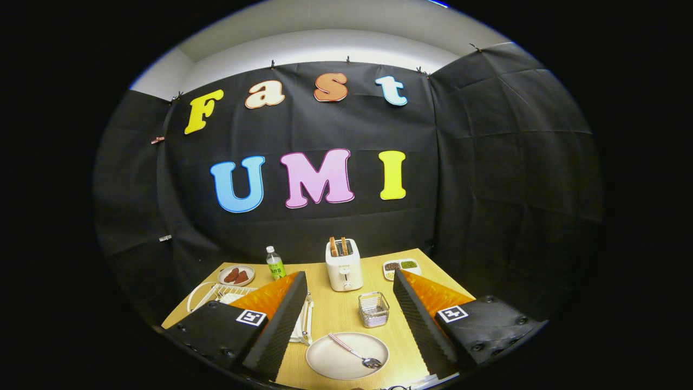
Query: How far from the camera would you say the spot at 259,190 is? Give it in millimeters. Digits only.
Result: 816
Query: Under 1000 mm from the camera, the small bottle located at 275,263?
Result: Yes.
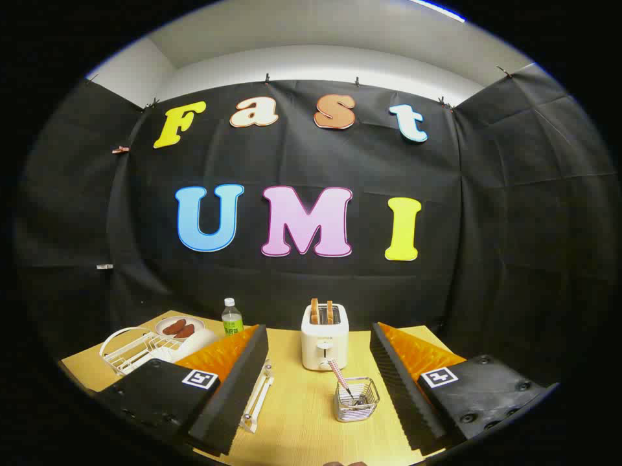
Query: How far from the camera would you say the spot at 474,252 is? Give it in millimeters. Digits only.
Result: 760
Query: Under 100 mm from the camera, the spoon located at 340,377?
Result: No.
